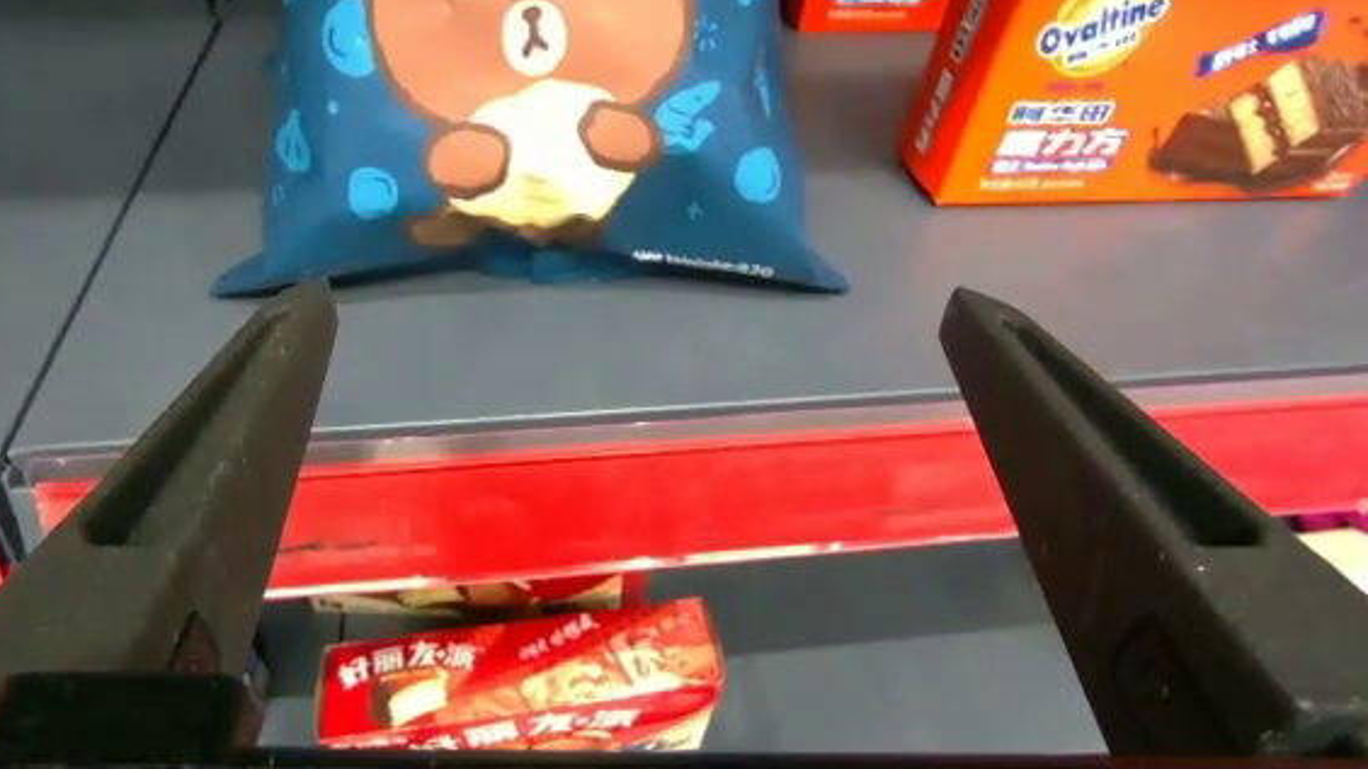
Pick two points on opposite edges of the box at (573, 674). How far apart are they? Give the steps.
Physical span ≈ 25.2 cm
Endpoints: (321, 674), (721, 674)
Apparent span = 721 - 321 = 400 px
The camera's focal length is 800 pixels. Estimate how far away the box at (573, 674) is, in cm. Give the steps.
Distance = focal length * physical span / apparent span = 800 * 25.2 / 400 = 50.4 cm
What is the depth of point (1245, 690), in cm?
6.6
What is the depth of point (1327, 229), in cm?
29.5
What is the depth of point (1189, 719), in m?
0.072
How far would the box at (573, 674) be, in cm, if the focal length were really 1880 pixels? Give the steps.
Distance = focal length * physical span / apparent span = 1880 * 25.2 / 400 = 118.4 cm
